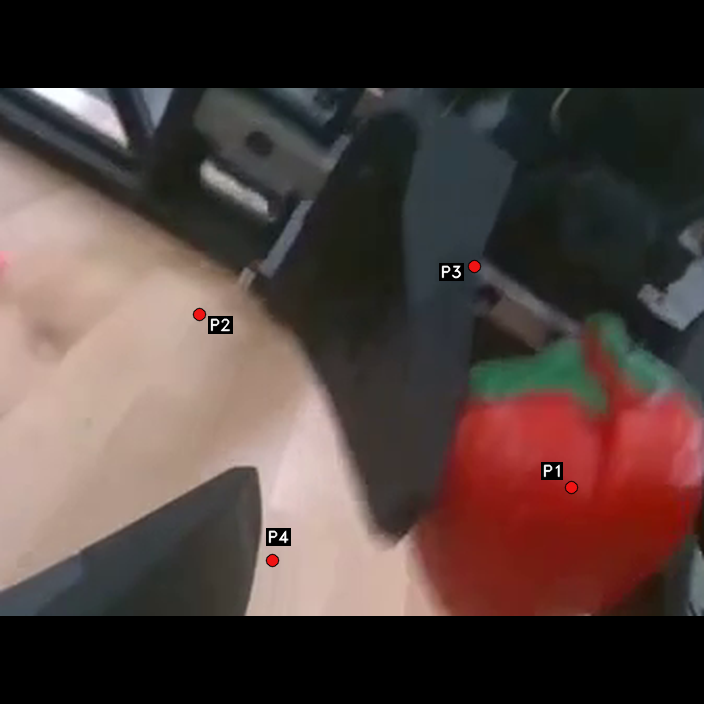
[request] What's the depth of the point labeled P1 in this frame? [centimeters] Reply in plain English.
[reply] The point labeled P1 appears at a camera distance of 9.2 cm.
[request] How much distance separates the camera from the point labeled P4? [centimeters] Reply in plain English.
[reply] The z-distance from the camera to the point labeled P4 is 36.9 cm.
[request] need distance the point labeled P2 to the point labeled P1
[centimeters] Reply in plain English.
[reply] The distance separating the point labeled P2 and the point labeled P1 is roughly 45.8 cm.
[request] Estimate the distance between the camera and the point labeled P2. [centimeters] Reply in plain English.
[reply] The distance from the camera to the point labeled P2 comes out to 52.4 cm.
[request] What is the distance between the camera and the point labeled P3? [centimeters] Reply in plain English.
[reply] In camera coordinates, the point labeled P3 has a depth of 13.0 cm.
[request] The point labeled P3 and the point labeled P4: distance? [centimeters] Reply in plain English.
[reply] The actual distance between the point labeled P3 and the point labeled P4 is close to 28.1 cm.
